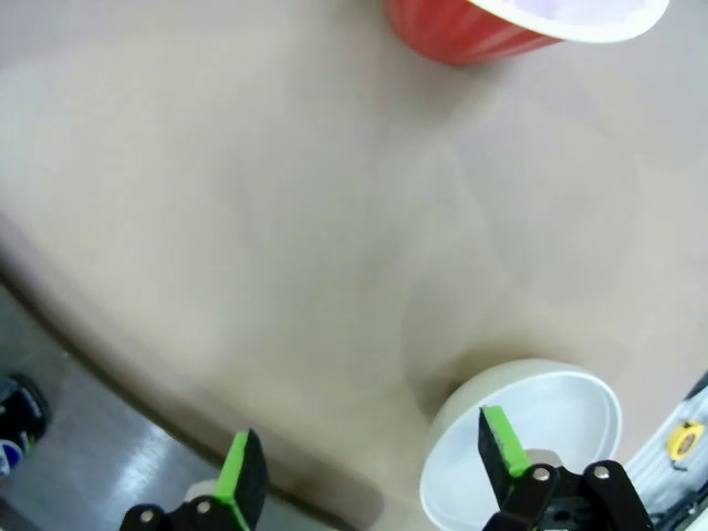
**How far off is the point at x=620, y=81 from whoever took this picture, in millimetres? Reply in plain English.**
It's 166 mm away.

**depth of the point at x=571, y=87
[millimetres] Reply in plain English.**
It's about 169 mm away.

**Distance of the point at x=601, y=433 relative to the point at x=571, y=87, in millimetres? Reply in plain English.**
Around 187 mm, point to point.

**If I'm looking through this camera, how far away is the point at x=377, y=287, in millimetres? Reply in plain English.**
The point at x=377, y=287 sits about 196 mm away.

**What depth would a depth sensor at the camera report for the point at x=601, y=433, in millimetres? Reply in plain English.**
About 183 mm.

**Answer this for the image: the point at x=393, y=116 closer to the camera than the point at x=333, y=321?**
yes

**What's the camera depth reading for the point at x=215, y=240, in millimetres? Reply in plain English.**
It's 187 mm away.

